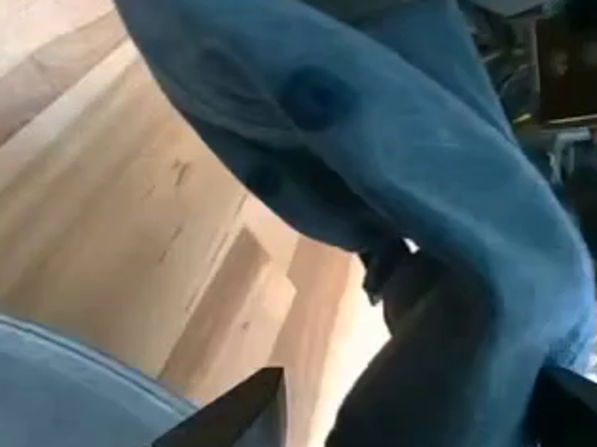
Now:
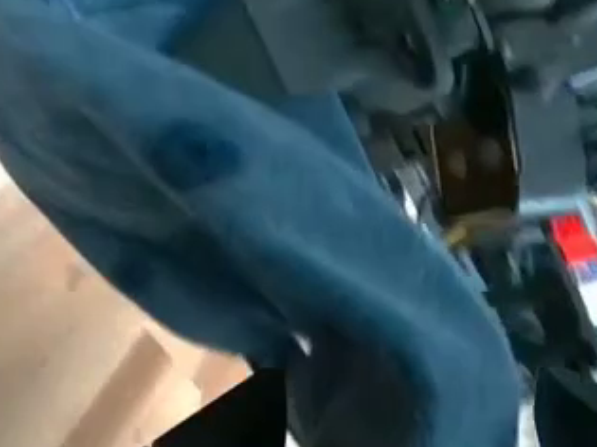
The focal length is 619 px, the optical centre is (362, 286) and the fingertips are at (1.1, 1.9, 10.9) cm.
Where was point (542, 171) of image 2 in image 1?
out of view
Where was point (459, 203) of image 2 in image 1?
[557, 105]
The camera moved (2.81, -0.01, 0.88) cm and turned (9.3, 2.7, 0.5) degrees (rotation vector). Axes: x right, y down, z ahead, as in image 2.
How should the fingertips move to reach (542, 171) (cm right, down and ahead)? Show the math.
Match in image 1: out of view, so can't triangulate
Depth by eye ≈ 20.9 cm
Right of the camera = (x - centre x) · depth / focal length = (542 - 362) · 20.9 / 619 = 6.1 cm
Down from the camera = (y - centre y) · depth / focal length = (171 - 286) · 20.9 / 619 = -3.9 cm
From the fingertips = (right, down, depth) - fingertips = (6.1, -3.9, 20.9) - (1.1, 1.9, 10.9) = (5.0, -5.8, 10.0) cm
Would the fingertips close on that exact spot? no
